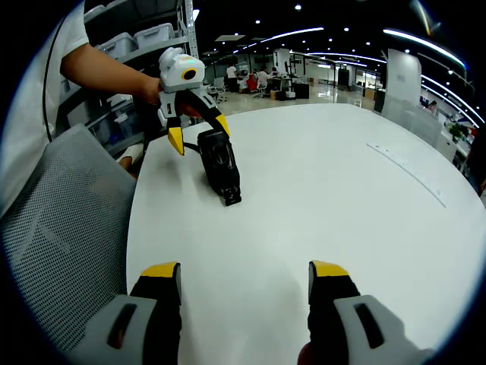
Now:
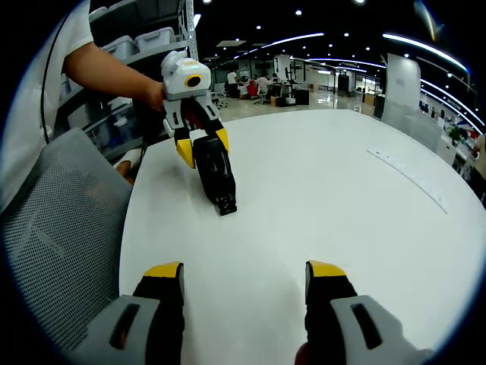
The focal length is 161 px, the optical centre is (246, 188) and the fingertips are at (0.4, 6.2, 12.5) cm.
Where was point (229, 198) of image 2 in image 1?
[234, 189]
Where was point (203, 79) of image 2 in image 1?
[198, 72]
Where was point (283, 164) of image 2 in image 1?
[285, 157]
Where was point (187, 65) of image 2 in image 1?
[183, 60]
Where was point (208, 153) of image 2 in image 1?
[213, 146]
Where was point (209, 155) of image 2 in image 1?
[215, 148]
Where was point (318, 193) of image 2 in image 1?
[319, 185]
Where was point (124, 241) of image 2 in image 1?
[129, 235]
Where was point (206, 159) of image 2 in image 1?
[212, 151]
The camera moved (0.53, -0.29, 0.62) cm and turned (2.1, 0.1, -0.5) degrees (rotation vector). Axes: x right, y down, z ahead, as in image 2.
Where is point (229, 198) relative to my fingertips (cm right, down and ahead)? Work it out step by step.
Match in image 1: (234, 189)
Lens distortion: small
Corrected for the turn = (234, 189) rotated by (-2.1, -0.1, 0.5) degrees = (234, 195)
Parallax in x = 234 - 229 = 5 px, too small to triangulate
Depth ≈ 22.2 cm
Right of the camera = (x - centre x) · depth / focal length = (229 - 246) · 22.2 / 161 = -2.3 cm
Down from the camera = (y - centre y) · depth / focal length = (198 - 188) · 22.2 / 161 = 1.4 cm
Offset = (right, down, depth) - fingertips = (-2.3, 1.4, 22.2) - (0.4, 6.2, 12.5) = (-2.7, -4.8, 9.7) cm
Between the fingers? no
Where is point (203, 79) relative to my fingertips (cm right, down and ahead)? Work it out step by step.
Match in image 1: (198, 72)
Lens distortion: too large to triangulate
Depth ≈ 20.2 cm
Right of the camera ≈ -6.7 cm
Down from the camera ≈ -17.0 cm
Offset = (right, down, depth) - fingertips = (-6.7, -17.0, 20.2) - (0.4, 6.2, 12.5) = (-7.1, -23.2, 7.7) cm
Between the fingers? no
